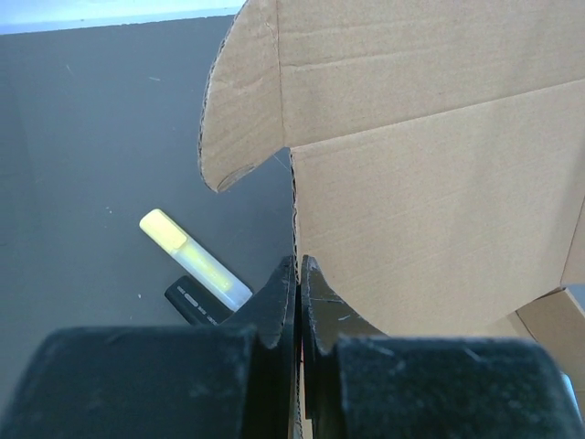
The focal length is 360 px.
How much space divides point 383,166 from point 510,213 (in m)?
0.12

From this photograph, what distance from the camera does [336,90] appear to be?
0.15 m

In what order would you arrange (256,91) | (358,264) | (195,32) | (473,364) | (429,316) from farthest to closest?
(195,32) → (429,316) → (358,264) → (256,91) → (473,364)

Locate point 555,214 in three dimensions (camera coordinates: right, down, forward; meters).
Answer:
(0.192, -0.004, 0.262)

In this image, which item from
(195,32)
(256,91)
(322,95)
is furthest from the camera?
(195,32)

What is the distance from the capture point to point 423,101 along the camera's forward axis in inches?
6.86

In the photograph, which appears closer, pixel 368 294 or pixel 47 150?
pixel 368 294

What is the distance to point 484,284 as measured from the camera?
0.26 meters

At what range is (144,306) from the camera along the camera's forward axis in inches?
11.55

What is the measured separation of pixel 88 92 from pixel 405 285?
0.37 m

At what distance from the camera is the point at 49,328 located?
0.892ft

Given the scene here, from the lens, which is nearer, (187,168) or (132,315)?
(132,315)

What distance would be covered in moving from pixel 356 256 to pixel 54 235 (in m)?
0.26

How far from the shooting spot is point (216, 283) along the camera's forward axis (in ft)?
0.99

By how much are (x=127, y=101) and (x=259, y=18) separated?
314 mm

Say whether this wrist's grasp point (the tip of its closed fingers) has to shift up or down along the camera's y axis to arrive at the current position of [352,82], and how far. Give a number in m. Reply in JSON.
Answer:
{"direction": "up", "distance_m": 0.078}

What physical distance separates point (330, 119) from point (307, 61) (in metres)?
0.03

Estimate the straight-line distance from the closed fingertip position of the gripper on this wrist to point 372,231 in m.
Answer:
0.06

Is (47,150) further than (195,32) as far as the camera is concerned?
No

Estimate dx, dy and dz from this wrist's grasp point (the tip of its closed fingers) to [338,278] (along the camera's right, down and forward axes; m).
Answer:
(0.022, 0.012, 0.045)

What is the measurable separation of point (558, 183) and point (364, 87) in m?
0.19

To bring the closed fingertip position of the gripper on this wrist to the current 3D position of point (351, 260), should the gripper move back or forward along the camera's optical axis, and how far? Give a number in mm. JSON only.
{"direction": "forward", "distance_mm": 45}

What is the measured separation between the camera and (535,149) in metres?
0.23

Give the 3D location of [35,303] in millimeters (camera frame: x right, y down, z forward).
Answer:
(-206, 65, 277)

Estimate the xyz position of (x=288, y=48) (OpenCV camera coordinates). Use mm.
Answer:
(-3, -64, 132)

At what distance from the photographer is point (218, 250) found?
32.8 cm

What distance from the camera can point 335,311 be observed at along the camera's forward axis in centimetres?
8.9
